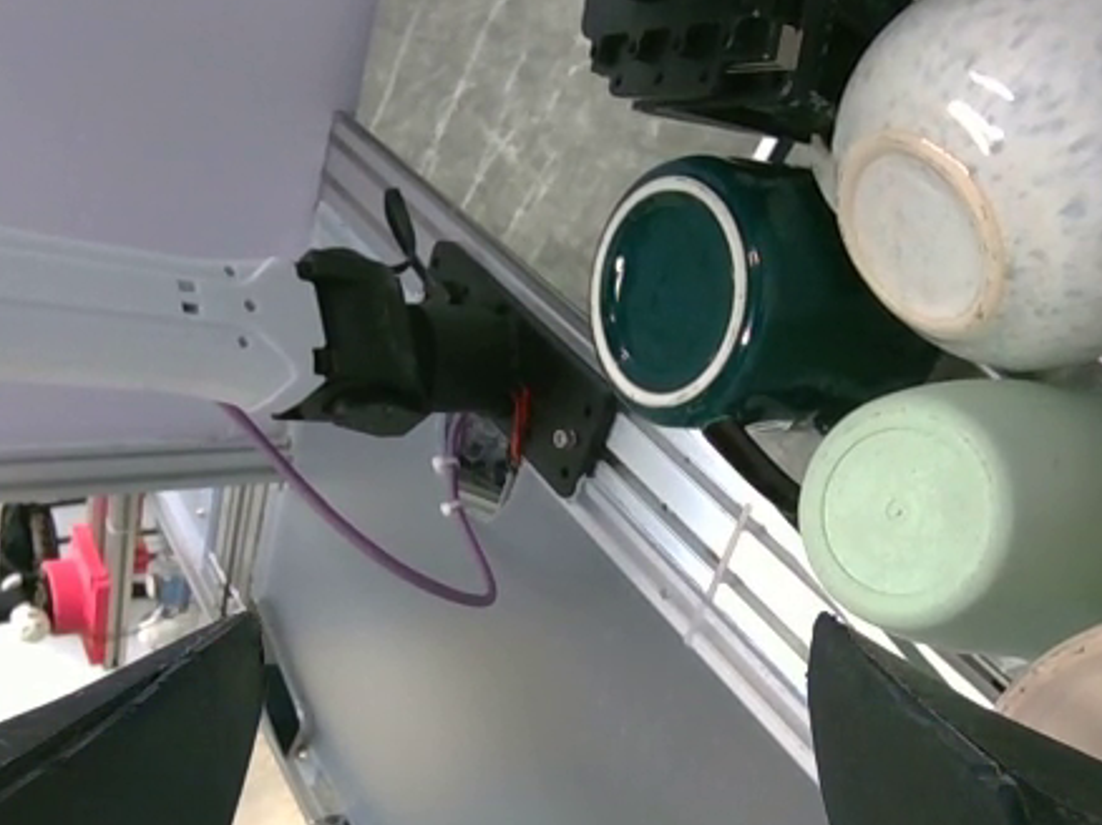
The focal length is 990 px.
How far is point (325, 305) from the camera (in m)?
0.482
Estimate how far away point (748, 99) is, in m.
0.256
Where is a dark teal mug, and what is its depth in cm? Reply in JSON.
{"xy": [733, 310], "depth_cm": 27.9}
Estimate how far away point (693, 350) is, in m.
0.293
